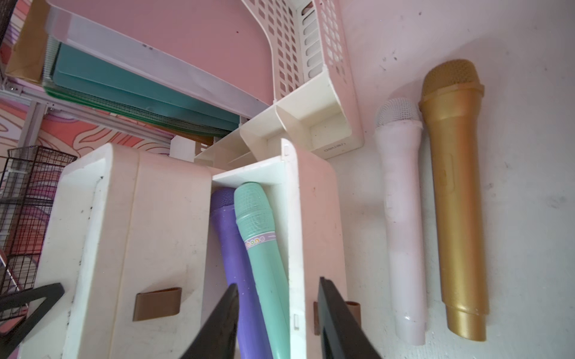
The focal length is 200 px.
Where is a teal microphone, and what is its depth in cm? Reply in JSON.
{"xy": [254, 216], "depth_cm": 23.1}
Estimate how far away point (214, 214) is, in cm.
25.8
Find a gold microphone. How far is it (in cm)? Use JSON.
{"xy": [452, 94], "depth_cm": 19.0}
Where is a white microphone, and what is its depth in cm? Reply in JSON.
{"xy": [398, 121], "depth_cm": 21.6}
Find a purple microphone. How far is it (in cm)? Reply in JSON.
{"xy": [250, 343], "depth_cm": 21.3}
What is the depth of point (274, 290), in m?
0.208
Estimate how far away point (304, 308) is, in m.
0.140
